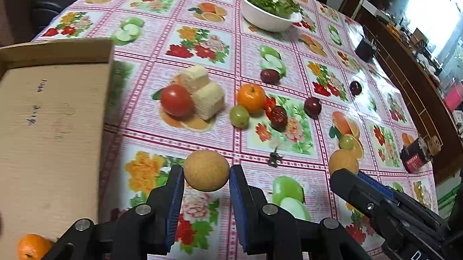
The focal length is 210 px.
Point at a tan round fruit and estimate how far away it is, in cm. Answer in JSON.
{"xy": [206, 171], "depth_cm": 11.4}
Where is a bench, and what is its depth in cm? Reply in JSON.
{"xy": [216, 235], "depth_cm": 15.7}
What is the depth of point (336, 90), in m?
0.328
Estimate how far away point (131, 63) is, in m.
0.261
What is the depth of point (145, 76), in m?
0.251
